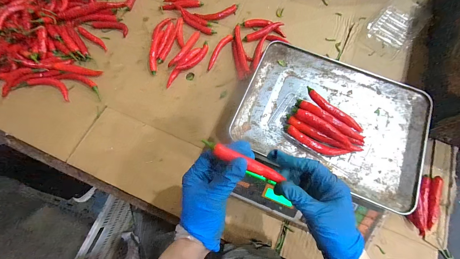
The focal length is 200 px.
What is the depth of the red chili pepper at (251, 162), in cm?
24.7
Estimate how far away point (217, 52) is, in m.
0.53
